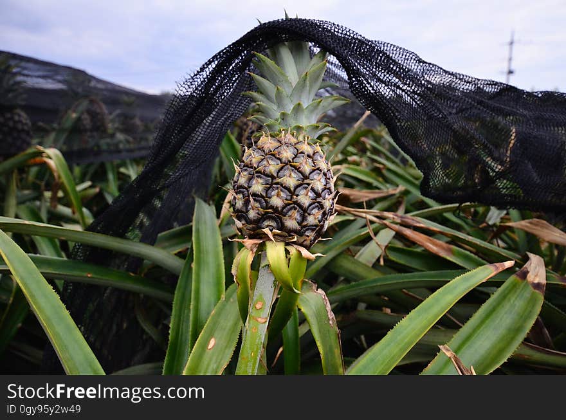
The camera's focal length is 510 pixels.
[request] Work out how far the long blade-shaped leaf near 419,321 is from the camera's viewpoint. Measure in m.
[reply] approx. 0.586 m
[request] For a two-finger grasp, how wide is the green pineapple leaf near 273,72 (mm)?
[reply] approx. 20 mm
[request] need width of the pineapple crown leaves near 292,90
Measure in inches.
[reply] approx. 4.8 in
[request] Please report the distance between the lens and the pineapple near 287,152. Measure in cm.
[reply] approx. 58.0 cm
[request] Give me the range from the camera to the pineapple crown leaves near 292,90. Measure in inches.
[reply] approx. 24.9 in
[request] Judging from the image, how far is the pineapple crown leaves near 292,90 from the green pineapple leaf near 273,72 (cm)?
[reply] approx. 3.3 cm
